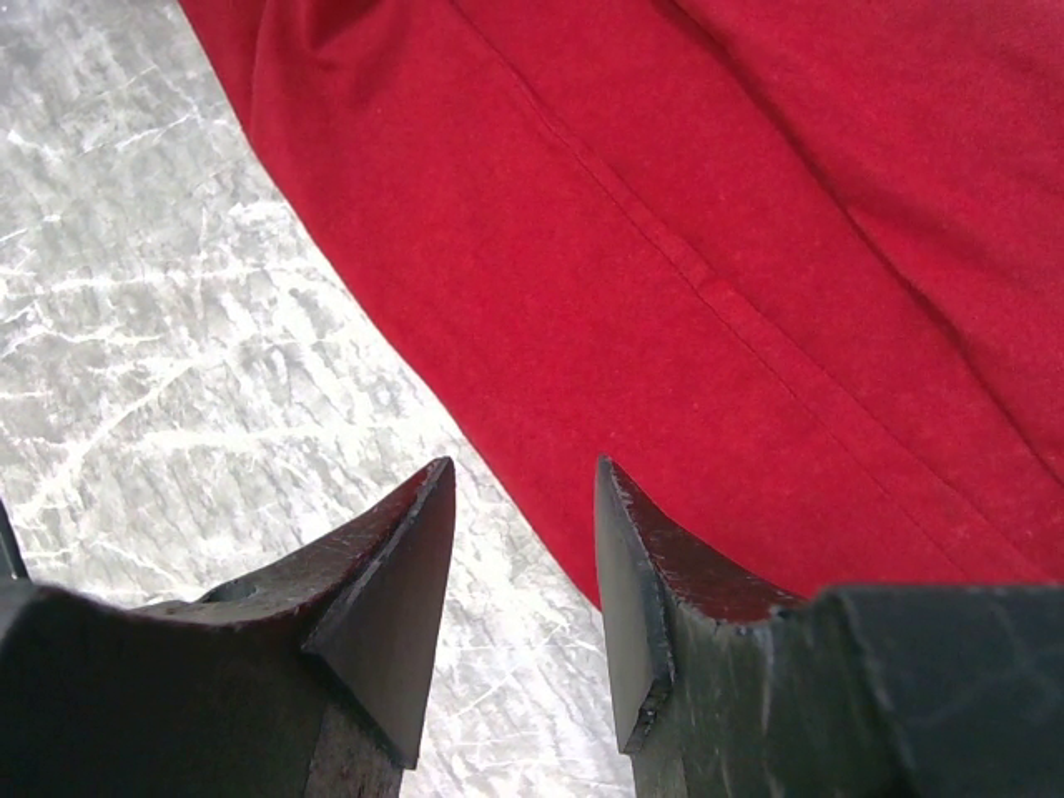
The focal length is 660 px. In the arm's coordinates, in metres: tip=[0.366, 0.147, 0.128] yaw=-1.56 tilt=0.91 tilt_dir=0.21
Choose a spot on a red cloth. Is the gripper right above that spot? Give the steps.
Red cloth: at (733, 248)
Going straight down, the gripper lands at: (604, 447)
Gap right in the picture ≈ 0.049 m
Gap up in the picture ≈ 0.074 m
Picture right, in the arm's axes = (cos(yaw), sin(yaw)) = (cos(-1.56), sin(-1.56)) = (0.011, -1.000)
Picture up, in the arm's axes = (-sin(yaw), cos(yaw)) = (1.000, 0.011)
Move = gap right * picture right + gap up * picture up = 0.049 * (0.011, -1.000) + 0.074 * (1.000, 0.011) = (0.075, -0.048) m
Goal = tip + move = (0.366, 0.147) + (0.075, -0.048) = (0.441, 0.099) m
Distance to move = sqrt(0.075^2 + (-0.048)^2) = 0.089 m
Lined up (within 0.02 m)? 0.089 >= 0.02, so no
